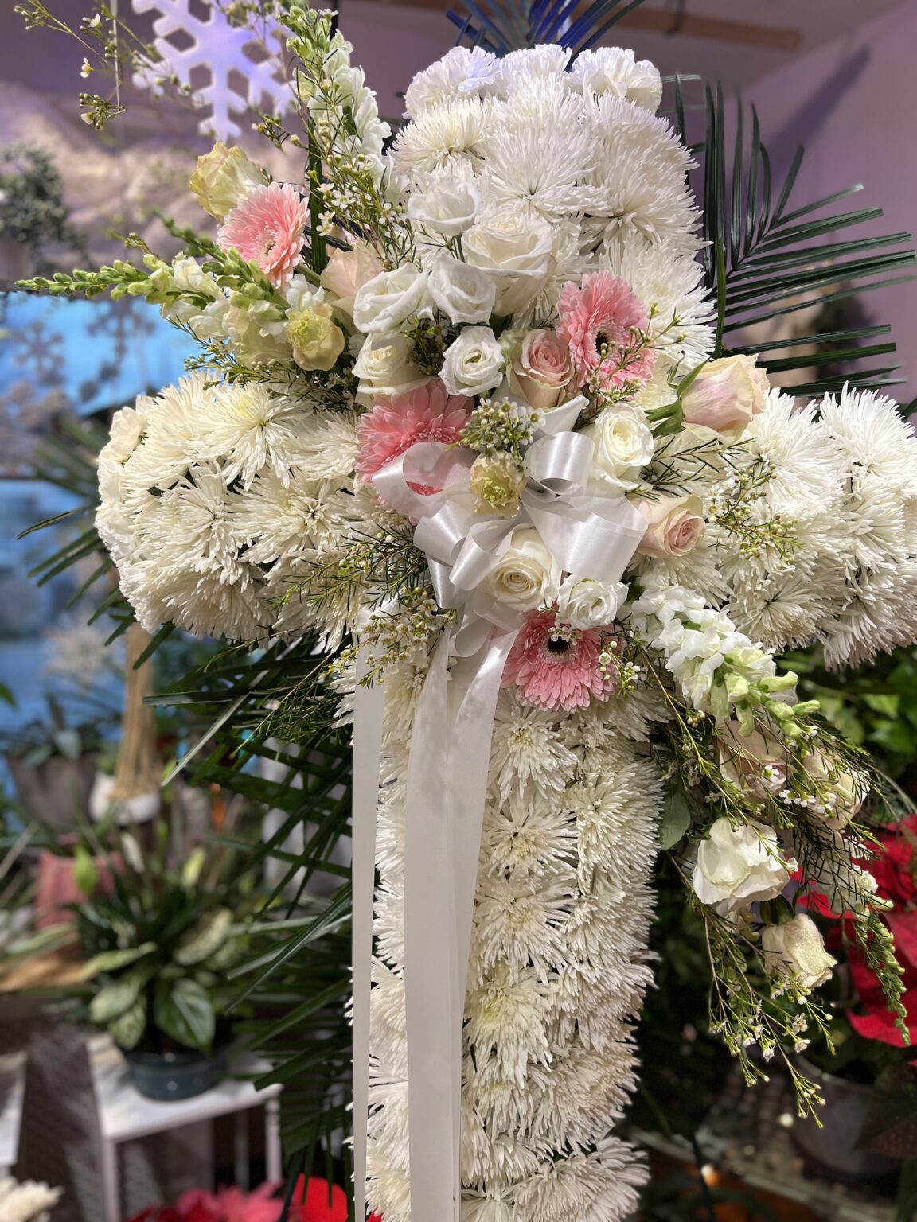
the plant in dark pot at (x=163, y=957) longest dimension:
43.8 cm.
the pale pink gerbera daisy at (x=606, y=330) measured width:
8.1 cm.
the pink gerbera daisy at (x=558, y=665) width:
8.0 cm.
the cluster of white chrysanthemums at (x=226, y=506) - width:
20.3 cm.
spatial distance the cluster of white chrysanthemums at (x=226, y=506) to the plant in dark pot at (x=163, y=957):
121.3 cm.
